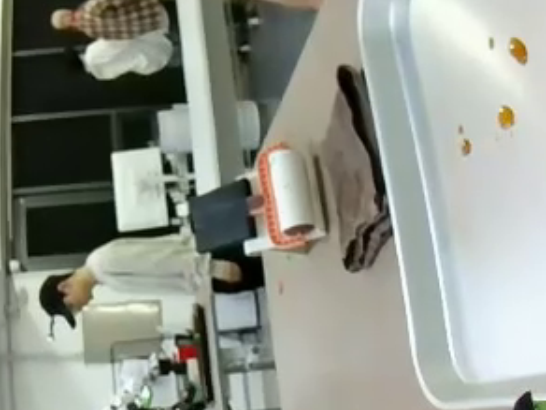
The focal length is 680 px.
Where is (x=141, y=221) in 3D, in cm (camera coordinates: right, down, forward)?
(-99.0, 12.5, 507.2)

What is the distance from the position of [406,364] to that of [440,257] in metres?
0.132

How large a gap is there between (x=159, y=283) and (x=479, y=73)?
2331 mm

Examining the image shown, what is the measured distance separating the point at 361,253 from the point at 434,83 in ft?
0.715

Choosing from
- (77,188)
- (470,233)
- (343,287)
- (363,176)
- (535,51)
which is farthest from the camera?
(77,188)

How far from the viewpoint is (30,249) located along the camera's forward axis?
6361mm

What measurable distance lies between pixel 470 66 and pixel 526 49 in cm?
7.3

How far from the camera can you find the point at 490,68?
42.7 centimetres

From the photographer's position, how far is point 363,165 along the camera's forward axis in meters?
0.635

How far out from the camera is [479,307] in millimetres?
466

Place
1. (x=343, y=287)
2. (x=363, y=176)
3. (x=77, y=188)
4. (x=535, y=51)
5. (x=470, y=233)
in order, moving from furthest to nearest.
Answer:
(x=77, y=188) → (x=343, y=287) → (x=363, y=176) → (x=470, y=233) → (x=535, y=51)

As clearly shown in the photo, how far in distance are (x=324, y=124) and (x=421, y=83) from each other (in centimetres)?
28.9

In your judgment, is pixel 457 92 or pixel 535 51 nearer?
pixel 535 51

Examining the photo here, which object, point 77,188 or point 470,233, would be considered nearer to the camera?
point 470,233

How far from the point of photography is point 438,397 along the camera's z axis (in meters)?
0.460

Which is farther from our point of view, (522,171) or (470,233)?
(470,233)

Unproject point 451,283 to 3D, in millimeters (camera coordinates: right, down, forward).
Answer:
(138, 59, 510)

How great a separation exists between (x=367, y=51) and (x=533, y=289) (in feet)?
0.883

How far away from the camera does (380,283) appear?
2.181ft

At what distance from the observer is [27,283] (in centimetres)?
600.7

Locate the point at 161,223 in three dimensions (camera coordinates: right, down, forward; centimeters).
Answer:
(-83.6, 14.0, 509.6)

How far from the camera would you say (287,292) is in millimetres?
1108

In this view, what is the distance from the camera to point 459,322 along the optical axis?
497 millimetres
